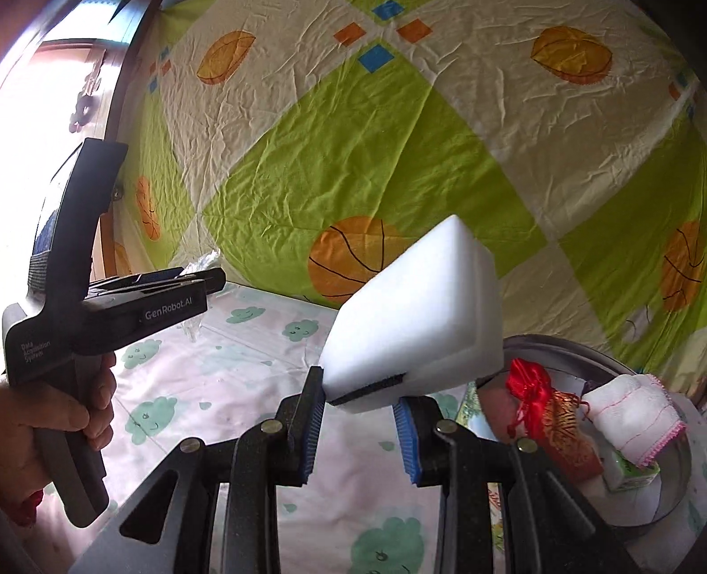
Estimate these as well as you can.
> Is the distance from the camera to pixel (147, 448) greater than the distance to pixel (244, 216)? Answer yes or no.
No
> For my depth test, please say which of pixel (344, 203) and pixel (454, 498) is the farther object.
Pixel (344, 203)
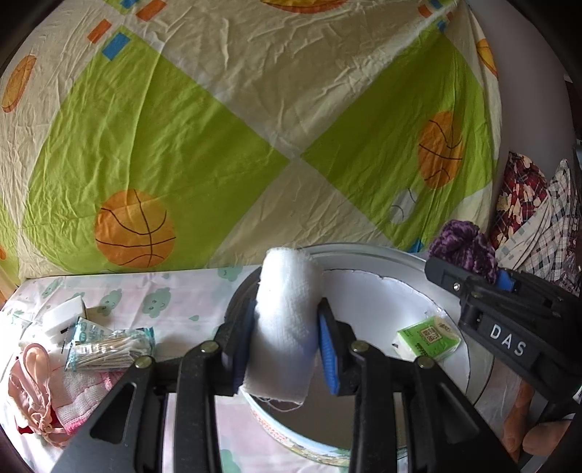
> Is the distance from the camera to pixel (341, 103) greater than the distance to pixel (283, 270)? Answer yes or no.
Yes
> For my depth test, please say which of pixel (164, 281) and pixel (268, 103) is the farther object.
Pixel (164, 281)
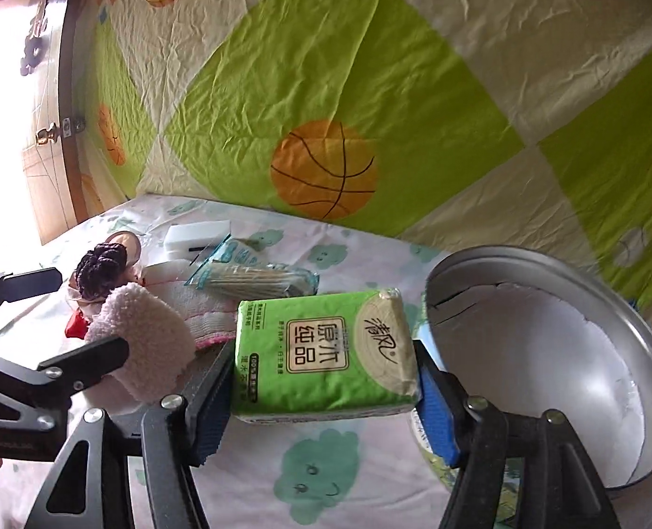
> Is the distance from the camera to pixel (434, 469) greater than the distance to pixel (417, 245)? Answer yes or no.
No
> For my depth test, please say which of pixel (552, 388) and pixel (221, 247) is the farther object.
Pixel (221, 247)
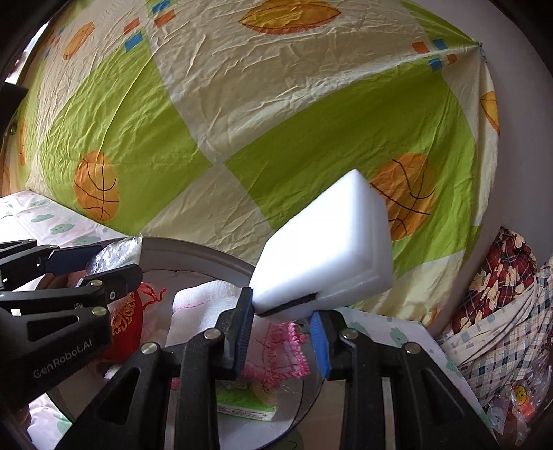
> Is the distance from the camera to pixel (258, 403) greater than the distance to pixel (227, 359)? Answer yes or no.
Yes
> For my depth test, please say which of pixel (225, 333) and pixel (130, 213) is the farther object.
Pixel (130, 213)
